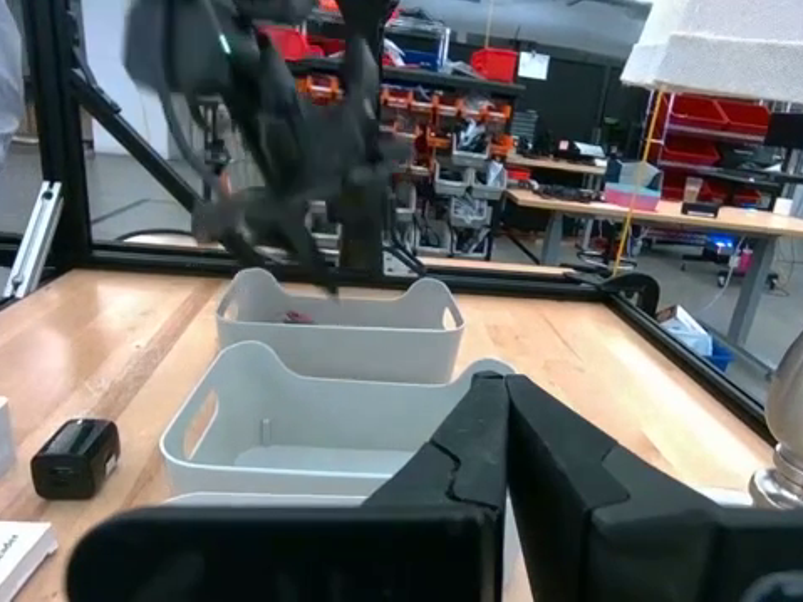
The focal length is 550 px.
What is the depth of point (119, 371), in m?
0.45
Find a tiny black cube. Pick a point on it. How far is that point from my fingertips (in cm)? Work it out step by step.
Where the fingertips would meet: at (501, 395), depth ≈ 10.9 cm
Tiny black cube: at (74, 460), depth ≈ 30.1 cm
Forward = object depth - fingertip depth = 30.1 - 10.9 = 19.2 cm
Right of the fingertips ≈ -21.9 cm
Down from the fingertips ≈ 7.0 cm
Straight-line distance = √(forward² + right² + down²) = √(19.2² + (-21.9)² + 7.0²) = 30.0 cm
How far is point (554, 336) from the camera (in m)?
0.64
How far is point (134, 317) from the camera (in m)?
0.55
